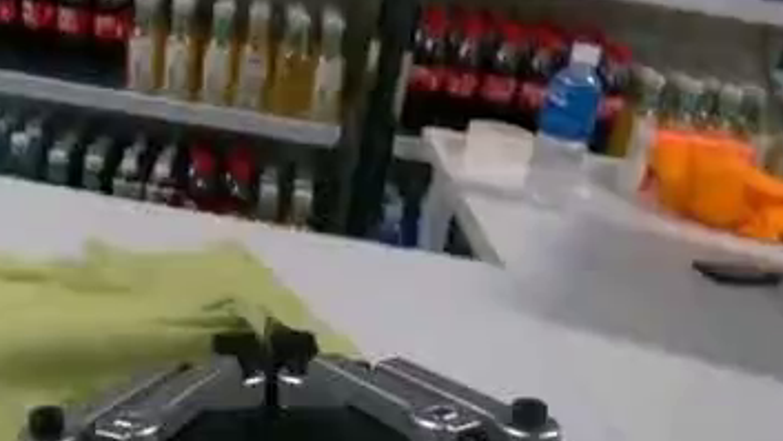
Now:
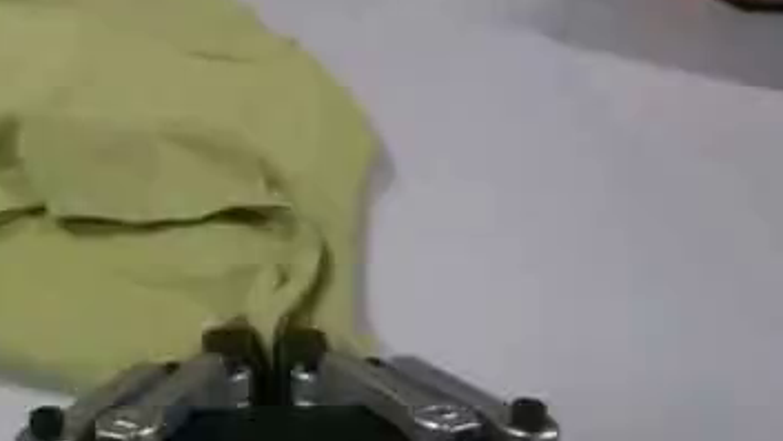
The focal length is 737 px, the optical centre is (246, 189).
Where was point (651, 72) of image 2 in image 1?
[632, 351]
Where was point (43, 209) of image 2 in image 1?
out of view
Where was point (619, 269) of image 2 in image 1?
out of view
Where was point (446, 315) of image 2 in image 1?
out of view
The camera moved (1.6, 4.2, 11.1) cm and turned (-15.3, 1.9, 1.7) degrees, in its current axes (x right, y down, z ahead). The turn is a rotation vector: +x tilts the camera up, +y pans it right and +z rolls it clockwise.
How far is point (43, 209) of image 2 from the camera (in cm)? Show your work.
Match in image 1: out of view, so can't triangulate
Depth ≈ 27.7 cm
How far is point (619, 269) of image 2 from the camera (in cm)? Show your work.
Match in image 1: out of view, so can't triangulate
Depth ≈ 30.1 cm
